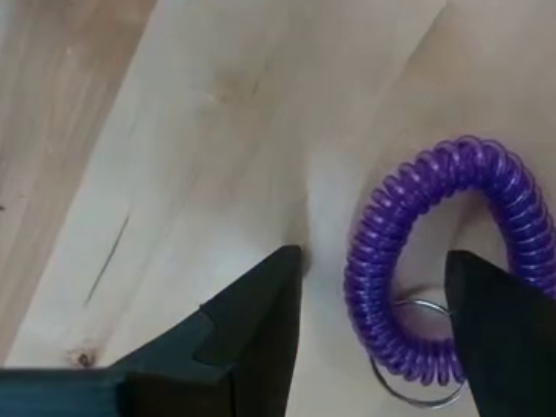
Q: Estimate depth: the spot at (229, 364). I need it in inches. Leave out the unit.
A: 2.4
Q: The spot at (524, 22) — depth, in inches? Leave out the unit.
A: 3.2
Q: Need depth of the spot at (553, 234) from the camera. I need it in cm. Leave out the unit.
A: 9.5
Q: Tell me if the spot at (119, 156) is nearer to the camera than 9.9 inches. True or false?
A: True
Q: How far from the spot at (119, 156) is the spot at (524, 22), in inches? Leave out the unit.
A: 3.2
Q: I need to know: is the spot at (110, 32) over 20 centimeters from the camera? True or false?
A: False
